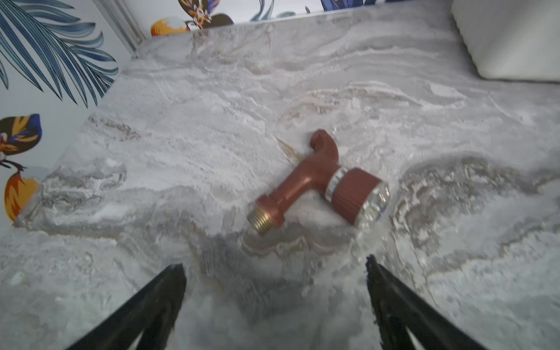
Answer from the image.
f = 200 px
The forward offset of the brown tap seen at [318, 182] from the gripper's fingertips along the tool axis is 76 mm.
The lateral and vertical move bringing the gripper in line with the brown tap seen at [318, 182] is 35 mm right and 4 mm up.
